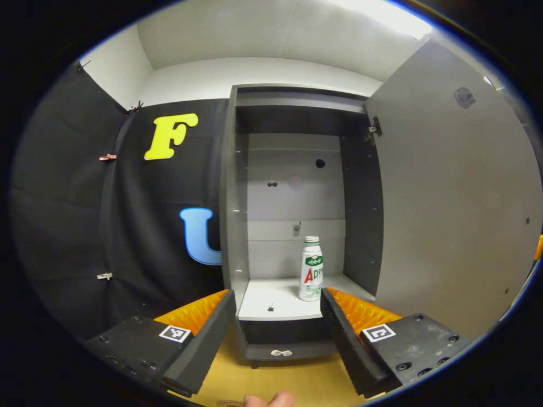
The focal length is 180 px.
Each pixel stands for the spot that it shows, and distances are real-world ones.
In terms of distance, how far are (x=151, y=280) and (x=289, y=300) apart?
75.6cm

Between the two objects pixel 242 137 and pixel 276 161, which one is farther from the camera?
pixel 276 161

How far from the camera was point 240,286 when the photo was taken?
0.410m

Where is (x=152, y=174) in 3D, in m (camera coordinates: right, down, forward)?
(-0.607, -0.165, 0.767)

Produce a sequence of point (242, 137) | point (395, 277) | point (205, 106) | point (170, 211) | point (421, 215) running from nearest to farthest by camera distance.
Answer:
point (421, 215) → point (395, 277) → point (242, 137) → point (170, 211) → point (205, 106)

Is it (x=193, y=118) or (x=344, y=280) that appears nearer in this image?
(x=344, y=280)

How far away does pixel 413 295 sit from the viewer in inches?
8.80

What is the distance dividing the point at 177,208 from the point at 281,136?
592 mm

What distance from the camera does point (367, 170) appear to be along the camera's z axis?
0.454 m

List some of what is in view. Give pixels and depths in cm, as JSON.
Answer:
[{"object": "bottle", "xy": [311, 268], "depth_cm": 42.3}, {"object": "cabinet", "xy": [231, 226], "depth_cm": 36.2}]

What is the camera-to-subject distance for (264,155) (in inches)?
25.61

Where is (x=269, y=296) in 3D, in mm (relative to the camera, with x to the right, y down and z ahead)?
(-8, 301, 454)

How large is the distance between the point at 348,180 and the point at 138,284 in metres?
1.169

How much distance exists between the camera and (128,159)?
74.3cm

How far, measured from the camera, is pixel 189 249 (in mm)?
764

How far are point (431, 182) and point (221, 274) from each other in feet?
2.842

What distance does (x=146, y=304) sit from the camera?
688 mm

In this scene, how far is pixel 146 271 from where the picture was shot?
28.01 inches
